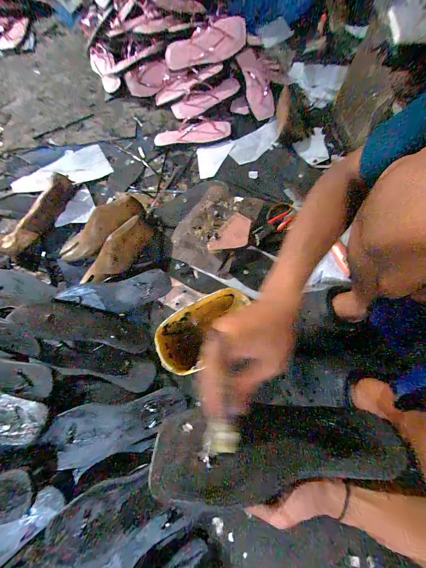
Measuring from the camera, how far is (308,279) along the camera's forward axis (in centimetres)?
55.0

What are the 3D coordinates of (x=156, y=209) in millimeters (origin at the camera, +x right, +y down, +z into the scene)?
(-165, -218, 659)

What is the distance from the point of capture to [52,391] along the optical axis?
0.430 m

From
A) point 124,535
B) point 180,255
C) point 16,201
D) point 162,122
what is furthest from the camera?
point 162,122

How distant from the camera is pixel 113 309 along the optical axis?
50.5 centimetres

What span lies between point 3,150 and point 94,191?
360 millimetres

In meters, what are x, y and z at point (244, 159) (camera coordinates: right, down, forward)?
(0.099, -0.393, 0.711)

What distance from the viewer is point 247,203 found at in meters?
0.621

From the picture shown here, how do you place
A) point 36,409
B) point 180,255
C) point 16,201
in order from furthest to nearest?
point 16,201 > point 180,255 > point 36,409

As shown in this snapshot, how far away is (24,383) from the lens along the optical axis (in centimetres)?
43.0

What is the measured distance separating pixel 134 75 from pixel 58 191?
19.45 inches

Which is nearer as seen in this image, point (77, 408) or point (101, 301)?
point (77, 408)

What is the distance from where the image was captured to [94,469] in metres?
0.391

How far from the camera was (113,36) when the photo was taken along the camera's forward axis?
723 millimetres

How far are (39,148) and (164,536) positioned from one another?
103.3 cm

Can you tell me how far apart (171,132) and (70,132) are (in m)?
0.323

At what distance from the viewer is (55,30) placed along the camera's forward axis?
0.908 m

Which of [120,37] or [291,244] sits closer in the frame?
[291,244]

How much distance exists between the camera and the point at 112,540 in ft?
1.182

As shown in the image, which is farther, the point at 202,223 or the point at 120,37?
the point at 120,37

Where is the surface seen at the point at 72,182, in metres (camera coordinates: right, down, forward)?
(-0.410, -0.297, 0.658)

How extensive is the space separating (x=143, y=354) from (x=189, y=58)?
2.941 feet

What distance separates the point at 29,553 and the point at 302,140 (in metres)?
1.122
